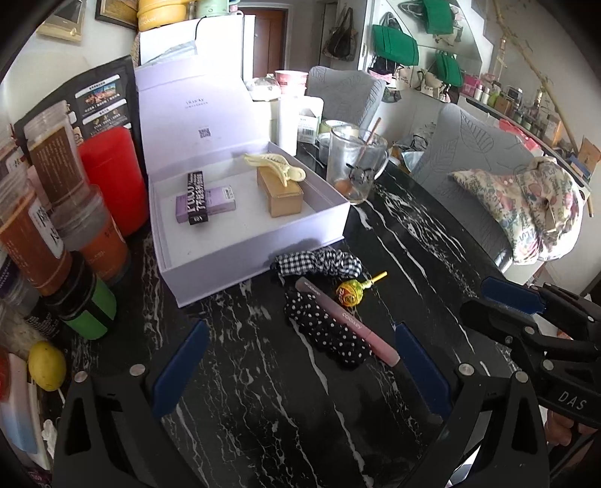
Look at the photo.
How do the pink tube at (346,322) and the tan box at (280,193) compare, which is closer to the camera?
the pink tube
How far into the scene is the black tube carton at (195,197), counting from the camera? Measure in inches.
11.3 inches
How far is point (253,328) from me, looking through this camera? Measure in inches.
8.5 inches
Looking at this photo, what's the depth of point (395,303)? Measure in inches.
9.6 inches
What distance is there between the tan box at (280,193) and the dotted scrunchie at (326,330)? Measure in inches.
7.3 inches
